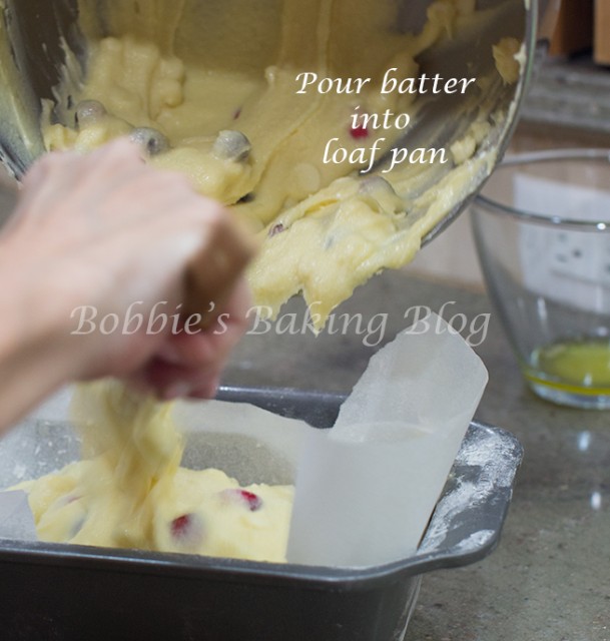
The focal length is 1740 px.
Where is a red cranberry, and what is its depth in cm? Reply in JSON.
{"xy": [245, 498], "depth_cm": 82.2}
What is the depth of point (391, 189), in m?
0.812
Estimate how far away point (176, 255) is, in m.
0.559
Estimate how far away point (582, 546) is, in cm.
87.6
